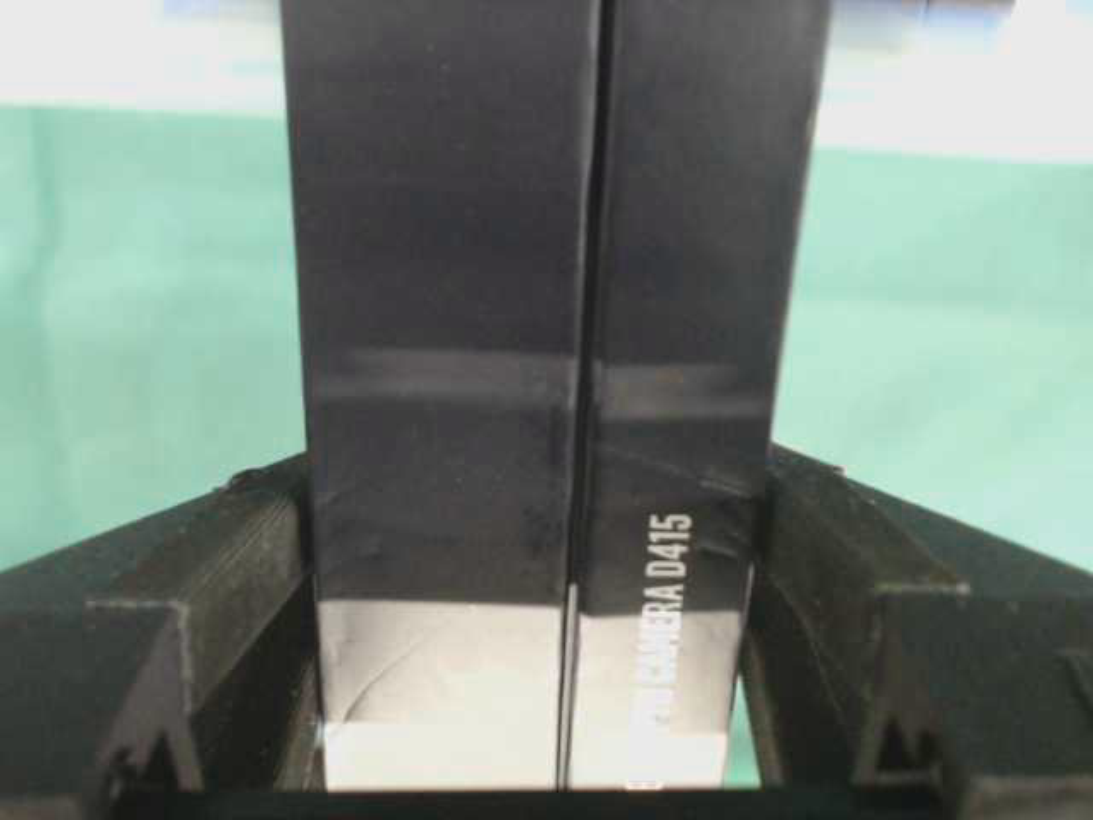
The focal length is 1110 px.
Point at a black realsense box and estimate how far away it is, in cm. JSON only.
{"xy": [441, 118], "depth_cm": 10.6}
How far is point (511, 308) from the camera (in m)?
0.11
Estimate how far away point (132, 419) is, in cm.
45.0
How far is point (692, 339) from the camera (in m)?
0.12
